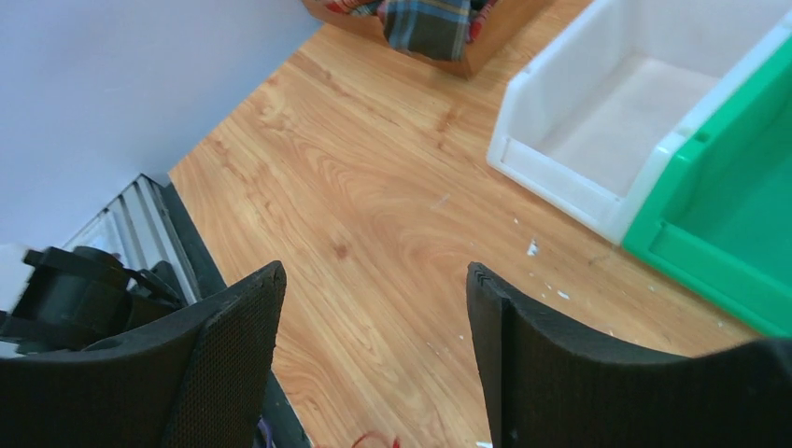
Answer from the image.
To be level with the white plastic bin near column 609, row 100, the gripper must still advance 22.0 cm.
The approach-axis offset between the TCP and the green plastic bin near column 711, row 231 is 8.4 cm.
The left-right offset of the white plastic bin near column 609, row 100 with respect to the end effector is 19.1 cm right.
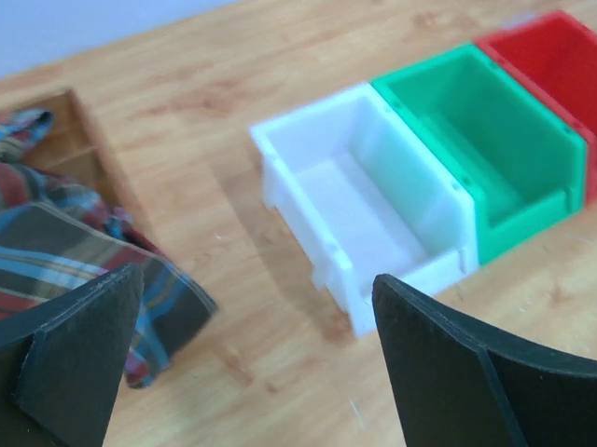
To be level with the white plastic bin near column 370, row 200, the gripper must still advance 19.1 cm.
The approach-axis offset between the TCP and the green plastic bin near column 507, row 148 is 22.7 cm.
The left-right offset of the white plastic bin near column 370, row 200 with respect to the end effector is 10.6 cm right.
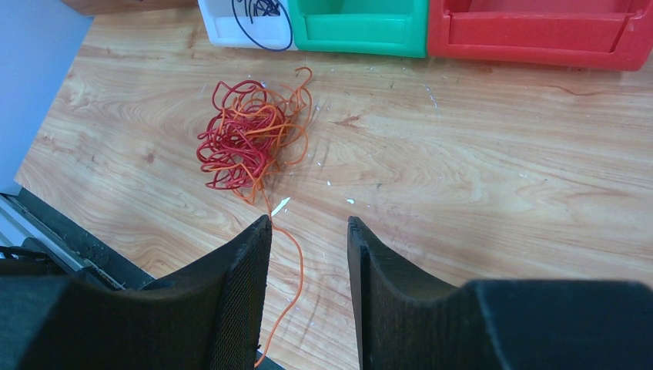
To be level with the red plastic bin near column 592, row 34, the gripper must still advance 10.1 cm.
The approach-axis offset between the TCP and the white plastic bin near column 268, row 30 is 22.8 cm.
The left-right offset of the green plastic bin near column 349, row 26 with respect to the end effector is 2.6 cm right.
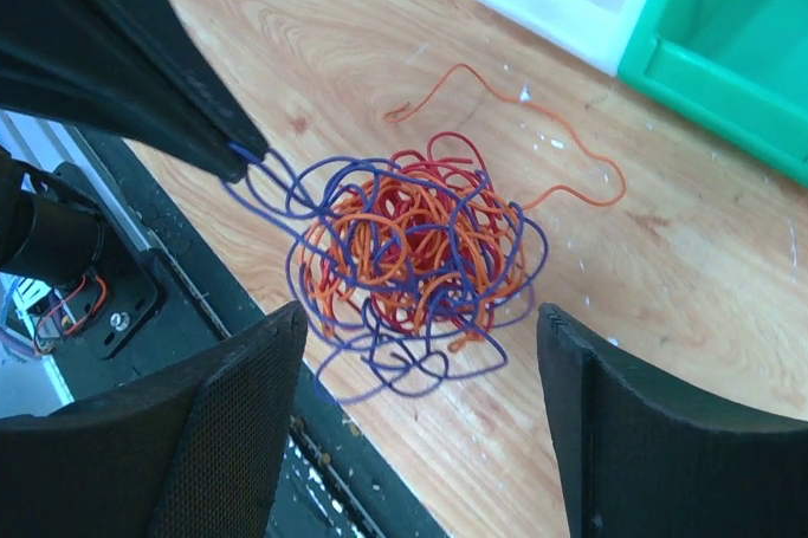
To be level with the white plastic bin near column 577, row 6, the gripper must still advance 21.3 cm.
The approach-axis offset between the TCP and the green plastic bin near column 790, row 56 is 18.7 cm.
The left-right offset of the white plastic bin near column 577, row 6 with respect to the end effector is 8.3 cm right.
